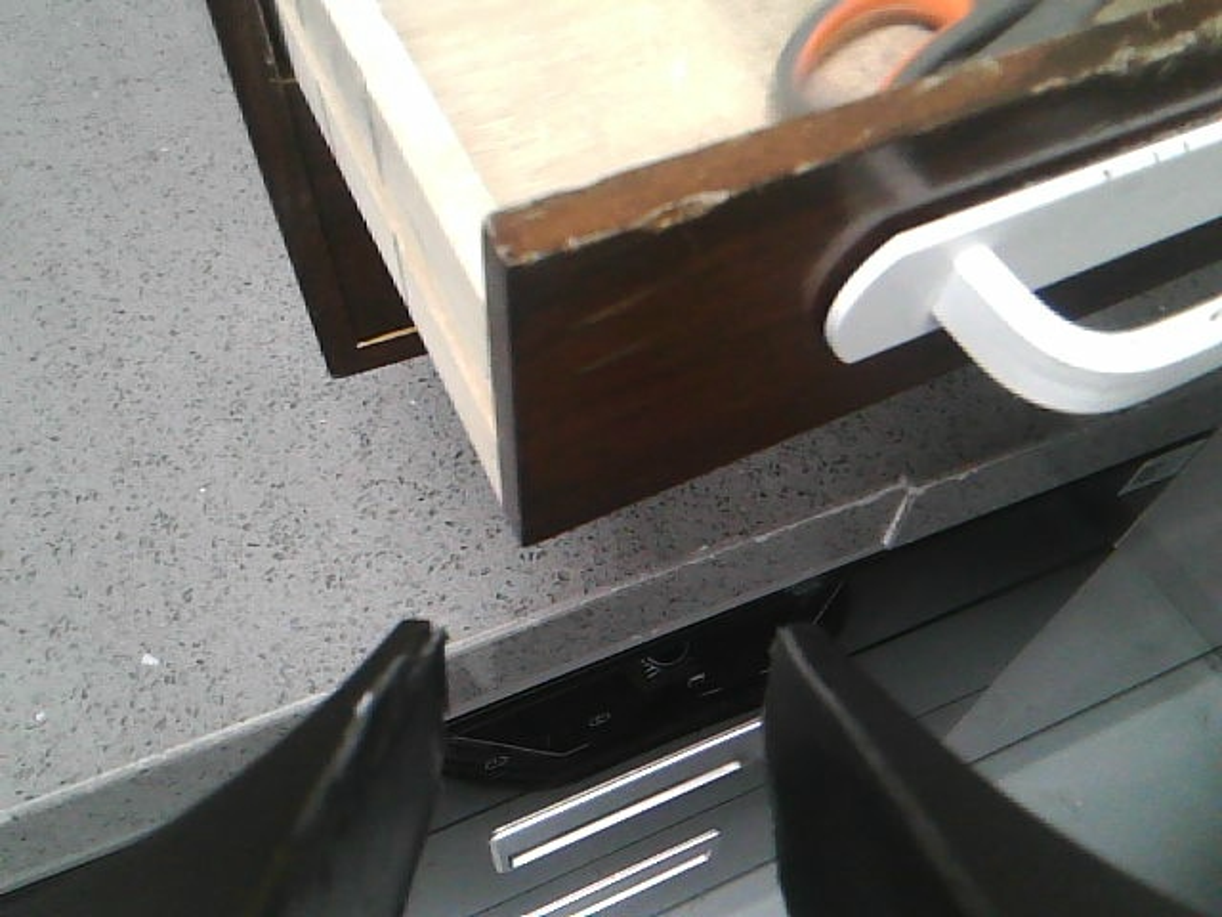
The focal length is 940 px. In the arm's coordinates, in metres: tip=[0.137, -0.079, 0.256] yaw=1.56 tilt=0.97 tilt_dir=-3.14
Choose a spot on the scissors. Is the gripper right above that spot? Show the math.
Scissors: pixel (974, 33)
Where the gripper would land: (599, 896)
Offset right in the image ≈ 0.090 m
Offset up in the image ≈ 0.177 m
Image right, in the arm's axes = (cos(yaw), sin(yaw)) = (cos(1.56), sin(1.56)) = (0.011, 1.000)
Image up, in the arm's axes = (-sin(yaw), cos(yaw)) = (-1.000, 0.011)
Move = offset right * image right + offset up * image up = 0.090 * (0.011, 1.000) + 0.177 * (-1.000, 0.011) = (-0.176, 0.092) m
Goal = tip + move = (0.137, -0.079) + (-0.176, 0.092) = (-0.039, 0.013) m
Length of the move = sqrt((-0.176)^2 + 0.092^2) = 0.199 m
Lined up (within 0.02 m)? 0.199 >= 0.02, so no
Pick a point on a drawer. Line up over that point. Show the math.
Drawer: pixel (621, 249)
Where the gripper would land: (599, 896)
Offset right in the image ≈ 0.001 m
Offset up in the image ≈ 0.051 m
Image right, in the arm's axes = (cos(yaw), sin(yaw)) = (cos(1.56), sin(1.56)) = (0.011, 1.000)
Image up, in the arm's axes = (-sin(yaw), cos(yaw)) = (-1.000, 0.011)
Move = offset right * image right + offset up * image up = 0.001 * (0.011, 1.000) + 0.051 * (-1.000, 0.011) = (-0.051, 0.002) m
Goal = tip + move = (0.137, -0.079) + (-0.051, 0.002) = (0.086, -0.077) m
Length of the move = sqrt((-0.051)^2 + 0.002^2) = 0.051 m
Lined up before the move (within 0.02 m)? 0.051 >= 0.02, so no
